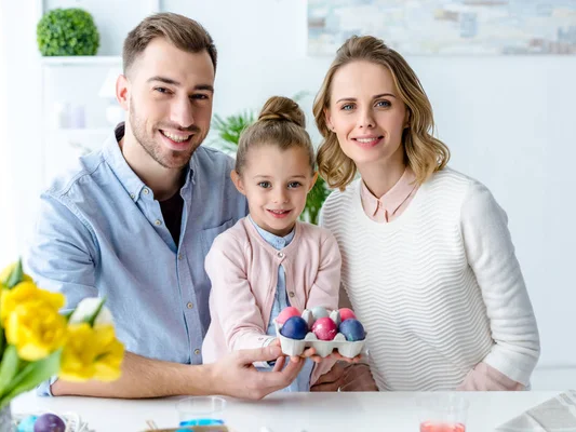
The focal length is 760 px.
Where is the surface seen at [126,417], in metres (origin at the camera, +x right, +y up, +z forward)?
(-0.35, -0.43, 1.63)

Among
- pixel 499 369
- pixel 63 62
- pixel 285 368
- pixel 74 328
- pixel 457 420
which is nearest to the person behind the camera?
pixel 74 328

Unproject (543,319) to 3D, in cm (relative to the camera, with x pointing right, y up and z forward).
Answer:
(158, -64, 468)

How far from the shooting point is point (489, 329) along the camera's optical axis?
215cm

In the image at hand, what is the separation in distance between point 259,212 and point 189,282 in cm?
30

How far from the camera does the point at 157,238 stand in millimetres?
2153

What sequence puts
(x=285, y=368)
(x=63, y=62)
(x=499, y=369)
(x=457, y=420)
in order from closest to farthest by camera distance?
(x=457, y=420) → (x=285, y=368) → (x=499, y=369) → (x=63, y=62)

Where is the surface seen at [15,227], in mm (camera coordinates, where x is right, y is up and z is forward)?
(-1581, -66, 4408)

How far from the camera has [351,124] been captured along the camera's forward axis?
2.11m

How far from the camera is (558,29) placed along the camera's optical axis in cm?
455

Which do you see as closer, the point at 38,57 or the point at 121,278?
the point at 121,278

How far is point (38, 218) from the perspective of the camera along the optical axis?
2.05 meters

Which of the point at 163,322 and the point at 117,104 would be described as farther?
the point at 117,104

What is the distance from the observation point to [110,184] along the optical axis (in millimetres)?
2162

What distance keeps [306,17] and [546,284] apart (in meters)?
2.19

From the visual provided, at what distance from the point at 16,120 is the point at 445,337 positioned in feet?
10.3

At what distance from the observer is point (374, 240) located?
2.13m

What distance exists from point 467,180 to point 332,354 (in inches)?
26.2

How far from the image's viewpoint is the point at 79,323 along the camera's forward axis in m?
1.04

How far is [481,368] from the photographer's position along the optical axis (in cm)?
210

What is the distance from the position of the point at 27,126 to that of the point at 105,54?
0.61m

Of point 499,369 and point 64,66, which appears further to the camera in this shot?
point 64,66

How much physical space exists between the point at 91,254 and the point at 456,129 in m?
3.00
